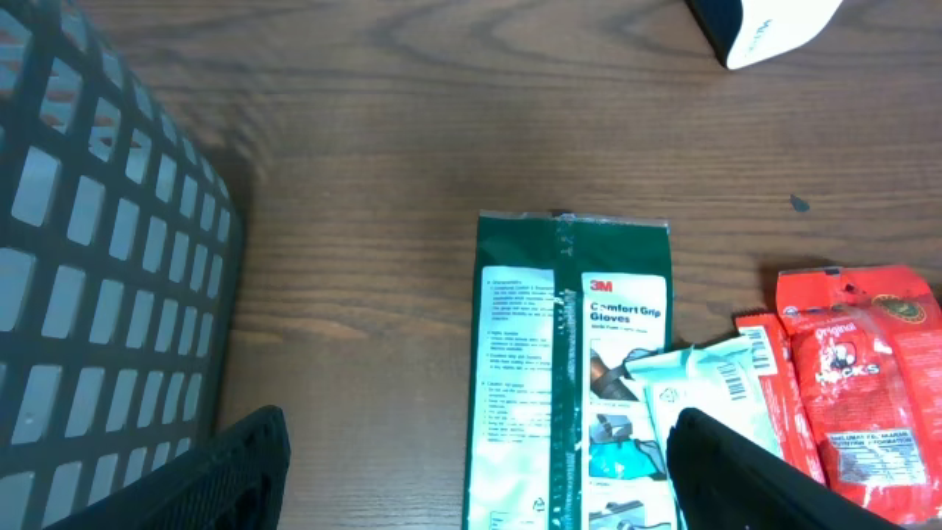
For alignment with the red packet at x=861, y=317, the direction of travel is right.
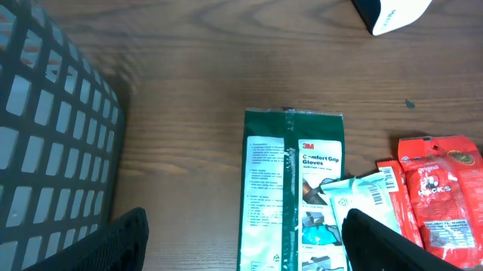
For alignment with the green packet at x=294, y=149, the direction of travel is right.
